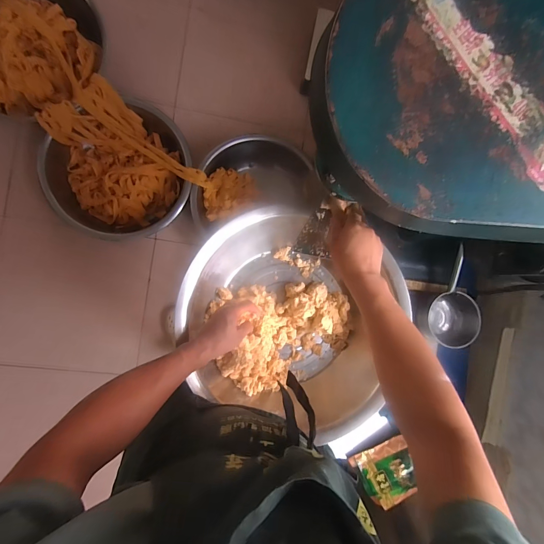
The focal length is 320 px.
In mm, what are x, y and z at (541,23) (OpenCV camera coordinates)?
(289, -267, 345)

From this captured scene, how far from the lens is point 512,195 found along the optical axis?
1.150 ft

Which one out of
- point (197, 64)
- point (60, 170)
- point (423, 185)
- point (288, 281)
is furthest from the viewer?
point (197, 64)

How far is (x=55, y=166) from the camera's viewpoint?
1.221 meters

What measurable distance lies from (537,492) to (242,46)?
6.480 feet

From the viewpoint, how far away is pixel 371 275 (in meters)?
0.486

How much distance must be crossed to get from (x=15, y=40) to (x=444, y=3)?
1514 millimetres

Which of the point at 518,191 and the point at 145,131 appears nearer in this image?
the point at 518,191

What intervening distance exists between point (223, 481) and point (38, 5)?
5.525 ft

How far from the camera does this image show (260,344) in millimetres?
686

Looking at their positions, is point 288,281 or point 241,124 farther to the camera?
point 241,124

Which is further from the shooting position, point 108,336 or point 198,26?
point 198,26

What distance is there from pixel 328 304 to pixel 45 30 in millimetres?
1455

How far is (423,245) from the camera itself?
0.972 m

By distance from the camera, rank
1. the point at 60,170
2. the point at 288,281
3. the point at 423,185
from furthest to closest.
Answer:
the point at 60,170 → the point at 288,281 → the point at 423,185

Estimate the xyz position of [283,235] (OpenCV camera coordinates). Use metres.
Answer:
(0.026, -0.085, 0.749)

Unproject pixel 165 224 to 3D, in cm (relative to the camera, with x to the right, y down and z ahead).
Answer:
(-43.6, -19.6, 131.5)

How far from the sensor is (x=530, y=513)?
822 mm

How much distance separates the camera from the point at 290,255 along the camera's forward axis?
2.496ft

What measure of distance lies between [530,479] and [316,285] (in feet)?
2.533

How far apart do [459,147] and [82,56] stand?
4.782 feet

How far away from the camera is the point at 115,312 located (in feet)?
4.487

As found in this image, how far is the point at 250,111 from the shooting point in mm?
1574
